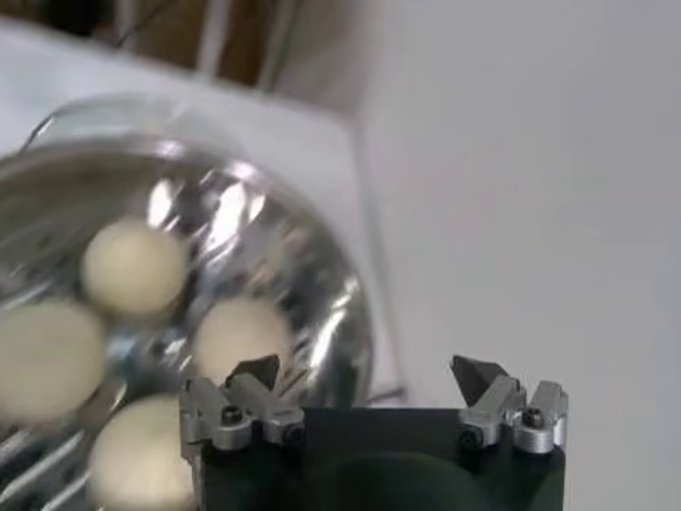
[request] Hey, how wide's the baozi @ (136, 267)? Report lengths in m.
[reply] ~0.074 m
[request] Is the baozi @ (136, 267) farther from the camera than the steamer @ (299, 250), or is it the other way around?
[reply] The steamer
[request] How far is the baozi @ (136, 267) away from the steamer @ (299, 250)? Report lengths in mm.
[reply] ~133 mm
